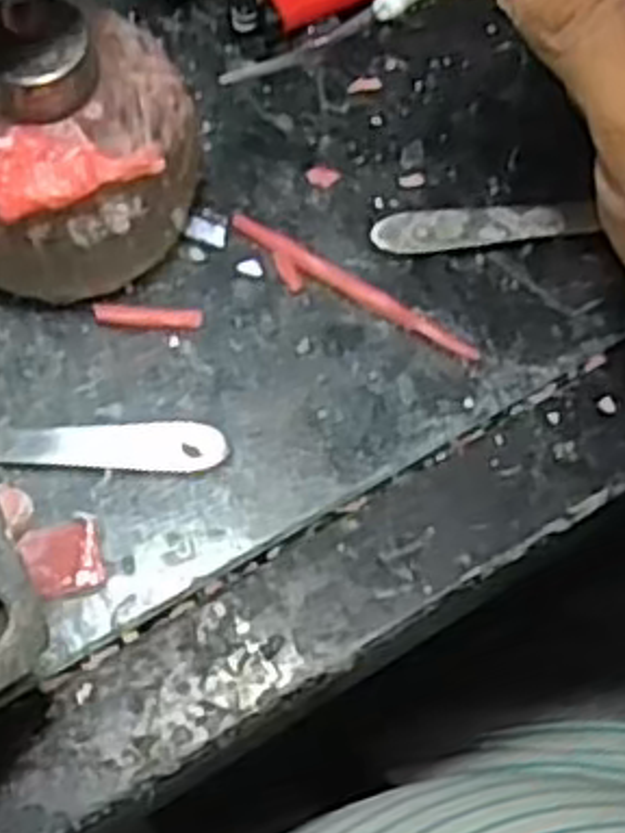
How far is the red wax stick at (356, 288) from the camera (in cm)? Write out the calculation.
Edge pixels: (230, 223), (475, 363)
Actual size ≈ 7.9 cm
Size in the image = √((475 − 230)² + (363 − 223)²) = 282 px
Focal length ≈ 1250 px
Distance from the camera = focal length × actual size / size in the image = 1250 × 7.9 / 282 = 35.0 cm
